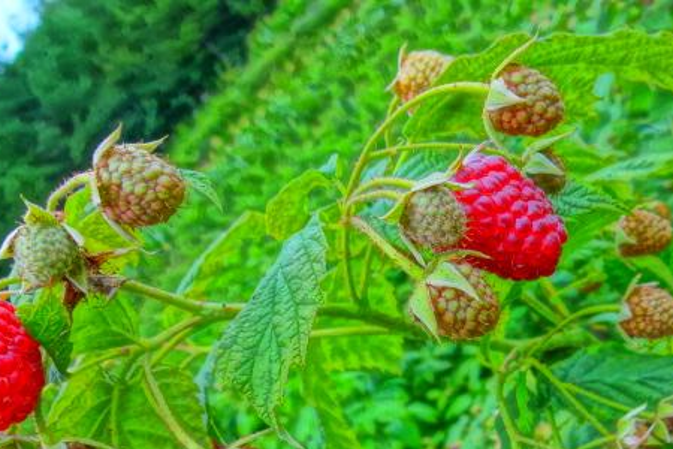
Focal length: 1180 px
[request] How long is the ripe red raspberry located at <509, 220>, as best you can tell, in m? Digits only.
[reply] 0.019
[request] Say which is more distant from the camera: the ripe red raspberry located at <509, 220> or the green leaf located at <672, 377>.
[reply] green leaf
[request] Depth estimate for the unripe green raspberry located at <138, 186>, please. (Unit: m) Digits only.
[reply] 0.166
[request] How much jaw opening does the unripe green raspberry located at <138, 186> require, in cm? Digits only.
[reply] 1.3
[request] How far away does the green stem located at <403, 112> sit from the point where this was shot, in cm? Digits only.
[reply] 17.4
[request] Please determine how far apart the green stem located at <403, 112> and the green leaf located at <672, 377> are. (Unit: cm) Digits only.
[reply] 7.0
